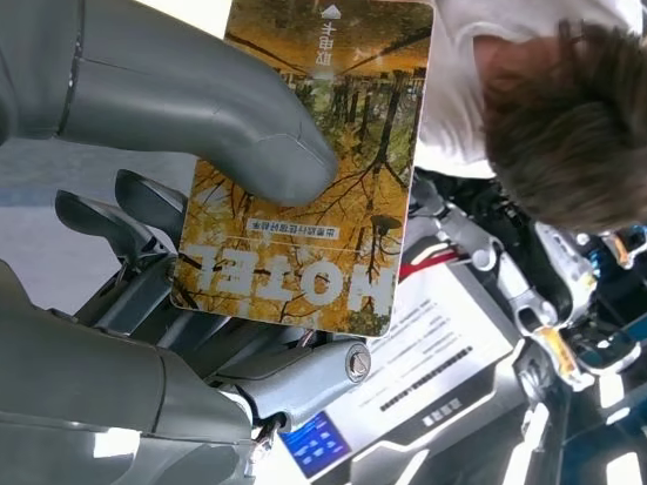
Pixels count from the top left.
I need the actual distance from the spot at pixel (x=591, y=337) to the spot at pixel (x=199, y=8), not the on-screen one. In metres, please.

I get 2.01 m.

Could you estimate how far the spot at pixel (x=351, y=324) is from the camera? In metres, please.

About 0.12 m.

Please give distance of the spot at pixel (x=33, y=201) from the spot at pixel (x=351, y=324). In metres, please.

About 1.94 m apart.

